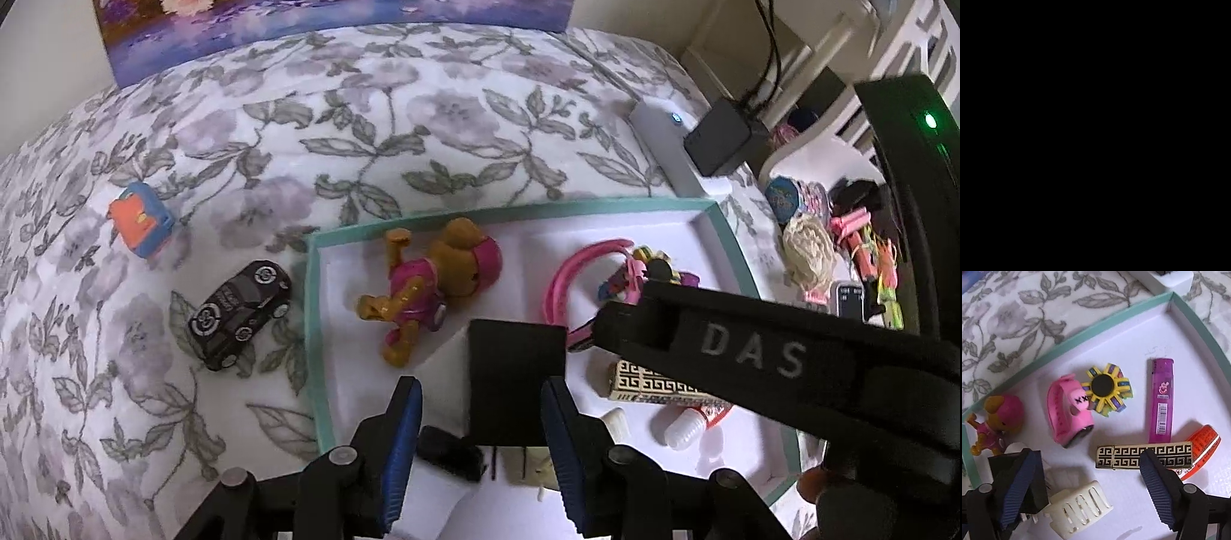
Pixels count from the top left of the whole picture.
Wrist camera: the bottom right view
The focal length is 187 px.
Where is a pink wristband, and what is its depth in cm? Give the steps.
Location: (1068, 412)
Opposite edges: (1059, 377), (1076, 439)
Apparent size = √((1076 − 1059)² + (439 − 377)²) = 64 px
Real size ≈ 5.0 cm
Depth = focal length × real size ÷ apparent size = 187 × 5.0 ÷ 64 = 14.6 cm
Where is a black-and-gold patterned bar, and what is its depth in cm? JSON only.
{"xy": [1128, 457], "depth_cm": 14.1}
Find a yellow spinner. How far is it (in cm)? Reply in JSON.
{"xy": [1107, 389], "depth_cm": 13.5}
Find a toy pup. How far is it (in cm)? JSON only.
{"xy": [999, 423], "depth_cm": 16.8}
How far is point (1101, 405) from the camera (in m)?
0.136
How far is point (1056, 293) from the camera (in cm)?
21.6
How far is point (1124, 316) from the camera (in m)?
0.161
